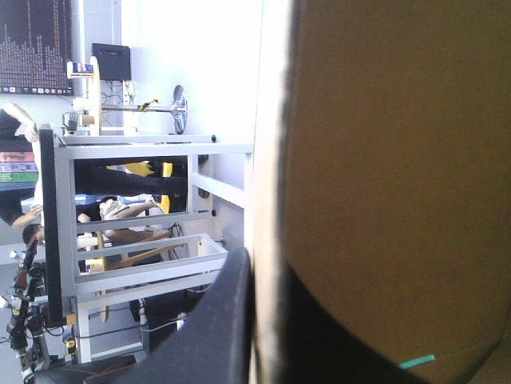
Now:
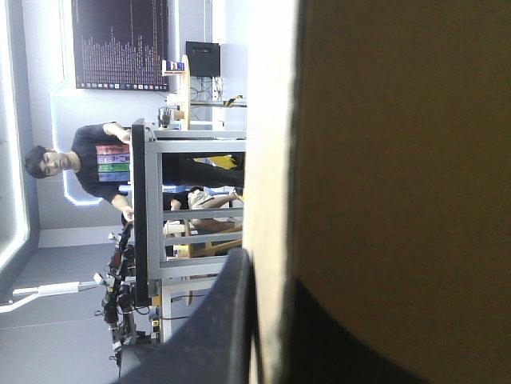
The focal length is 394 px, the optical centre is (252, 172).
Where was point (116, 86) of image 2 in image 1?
[12, 89]
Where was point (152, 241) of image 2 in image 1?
[66, 255]
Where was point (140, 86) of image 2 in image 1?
[41, 90]
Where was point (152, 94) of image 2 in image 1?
[54, 99]
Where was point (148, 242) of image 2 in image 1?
[61, 256]
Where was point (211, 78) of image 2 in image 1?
[122, 82]
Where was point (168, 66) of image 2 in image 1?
[74, 67]
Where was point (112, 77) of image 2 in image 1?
[7, 79]
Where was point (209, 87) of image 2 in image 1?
[119, 91]
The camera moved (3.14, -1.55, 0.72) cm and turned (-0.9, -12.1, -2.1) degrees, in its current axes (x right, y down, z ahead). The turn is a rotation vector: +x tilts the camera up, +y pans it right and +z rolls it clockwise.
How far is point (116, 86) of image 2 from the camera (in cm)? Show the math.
Match in image 1: (12, 89)
Lens distortion: small
Corrected for the turn = (12, 89) rotated by (0.9, 12.1, 2.1) degrees = (117, 84)
Disparity in y = 84 - 86 = -2 px, too small to triangulate
Estimated depth ≈ 535.9 cm
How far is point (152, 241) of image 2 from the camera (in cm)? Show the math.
Match in image 1: (66, 255)
Lens distortion: small
Corrected for the turn = (66, 255) rotated by (0.9, 12.1, 2.1) degrees = (158, 238)
Disparity in x = 158 - 152 = 6 px, too small to triangulate
Estimated depth ≈ 203.5 cm
